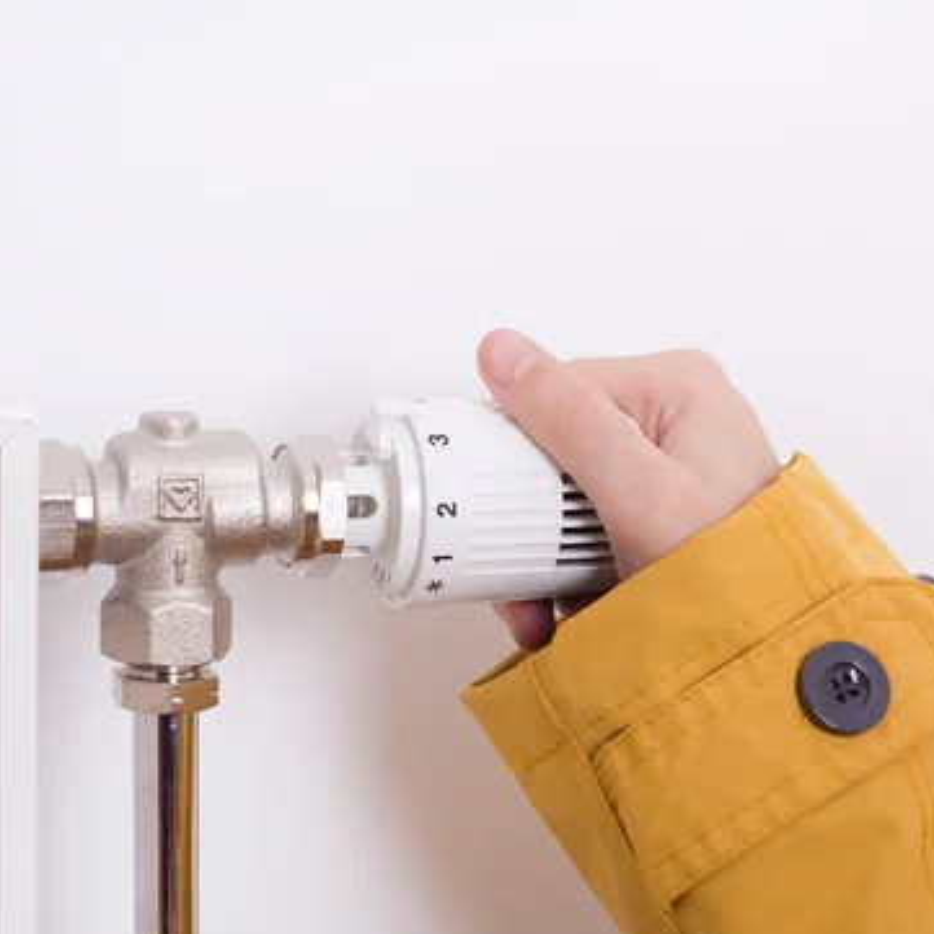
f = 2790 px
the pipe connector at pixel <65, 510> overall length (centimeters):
3.0
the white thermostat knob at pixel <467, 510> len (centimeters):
7.1
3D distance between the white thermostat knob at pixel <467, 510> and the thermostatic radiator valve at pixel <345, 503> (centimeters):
3.0
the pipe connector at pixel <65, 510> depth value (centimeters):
64.7
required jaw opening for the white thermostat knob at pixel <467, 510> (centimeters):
5.0
